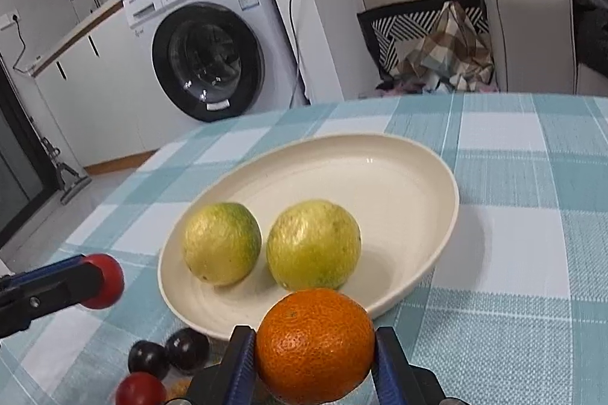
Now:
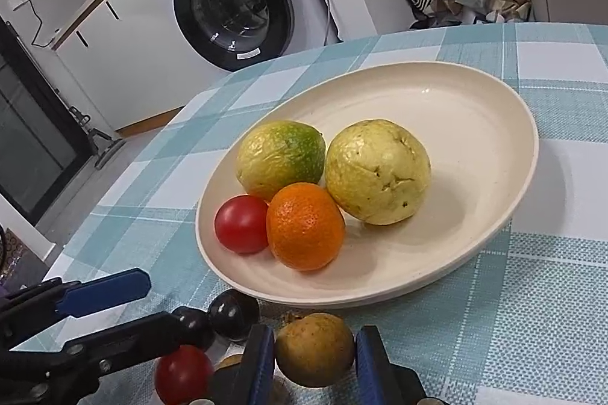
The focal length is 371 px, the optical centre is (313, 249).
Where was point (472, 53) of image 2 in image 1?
[419, 124]
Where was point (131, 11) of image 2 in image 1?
[110, 49]
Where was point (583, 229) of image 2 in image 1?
[497, 285]
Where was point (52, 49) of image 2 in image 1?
[32, 76]
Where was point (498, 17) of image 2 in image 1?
[460, 81]
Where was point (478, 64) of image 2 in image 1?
[423, 135]
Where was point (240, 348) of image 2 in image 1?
[190, 377]
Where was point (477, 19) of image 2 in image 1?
[440, 82]
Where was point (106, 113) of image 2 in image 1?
[76, 149]
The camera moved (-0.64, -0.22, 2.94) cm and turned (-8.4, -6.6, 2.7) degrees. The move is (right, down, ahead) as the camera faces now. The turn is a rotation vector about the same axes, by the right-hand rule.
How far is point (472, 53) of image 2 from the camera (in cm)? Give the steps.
Same point in image 1: (419, 124)
Lens distortion: too large to triangulate
Estimated depth ≈ 26.7 cm
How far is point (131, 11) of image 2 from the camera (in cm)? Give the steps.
Same point in image 1: (110, 49)
Lens distortion: too large to triangulate
Estimated depth ≈ 127.8 cm
